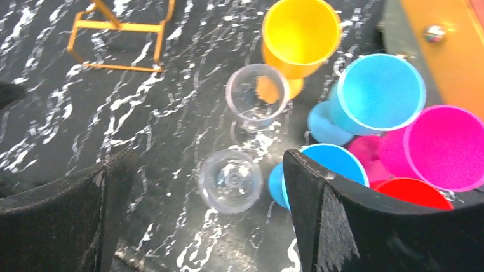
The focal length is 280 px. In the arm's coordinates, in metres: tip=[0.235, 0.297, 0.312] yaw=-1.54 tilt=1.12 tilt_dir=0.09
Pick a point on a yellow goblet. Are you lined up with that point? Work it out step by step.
Yellow goblet: pixel (302, 21)
Going straight down, the gripper lands at: (237, 177)
Error right in the picture ≈ 0.092 m
Error up in the picture ≈ 0.181 m
Picture right, in the arm's axes = (cos(yaw), sin(yaw)) = (cos(-1.54), sin(-1.54)) = (0.031, -1.000)
Picture up, in the arm's axes = (-sin(yaw), cos(yaw)) = (1.000, 0.031)
Move = error right × picture right + error up × picture up = 0.092 × (0.031, -1.000) + 0.181 × (1.000, 0.031) = (0.184, -0.086) m
New position = tip + move = (0.235, 0.297) + (0.184, -0.086) = (0.419, 0.211) m
Length of the move = √(0.184² + (-0.086)²) = 0.203 m
Lined up (within 0.02 m)? 0.203 ≥ 0.02, so no
